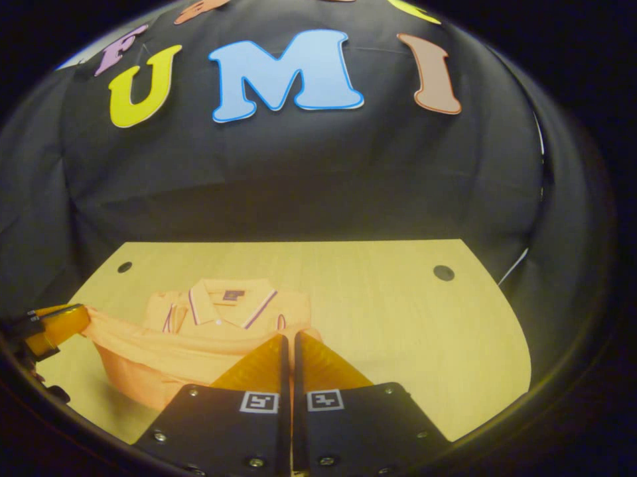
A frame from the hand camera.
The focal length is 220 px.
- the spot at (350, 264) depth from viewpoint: 45 cm
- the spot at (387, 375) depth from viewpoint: 23 cm
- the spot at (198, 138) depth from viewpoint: 39 cm
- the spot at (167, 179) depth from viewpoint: 43 cm
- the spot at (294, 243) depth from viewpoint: 53 cm
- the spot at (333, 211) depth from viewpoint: 50 cm
